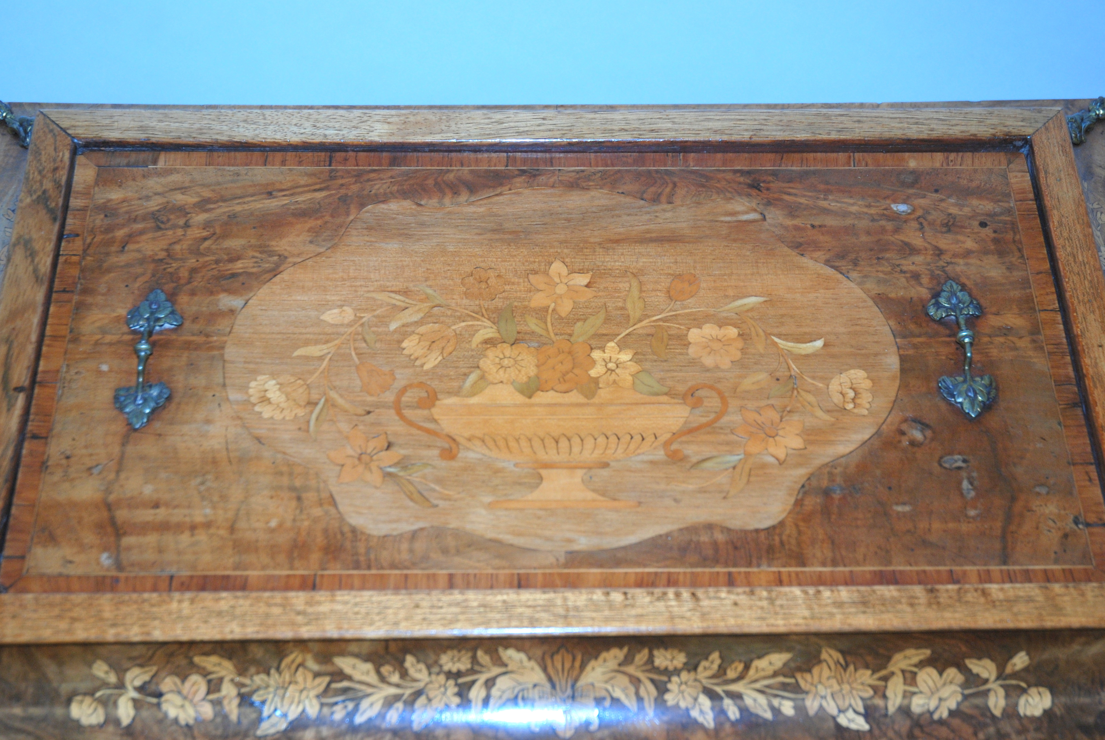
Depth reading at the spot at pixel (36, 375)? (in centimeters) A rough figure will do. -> Approximately 40 cm
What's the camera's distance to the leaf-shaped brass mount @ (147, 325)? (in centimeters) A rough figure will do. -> Approximately 41 cm
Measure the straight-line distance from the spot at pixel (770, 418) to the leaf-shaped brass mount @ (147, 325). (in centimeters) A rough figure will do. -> Approximately 28 cm
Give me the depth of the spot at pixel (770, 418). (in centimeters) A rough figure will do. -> Approximately 40 cm
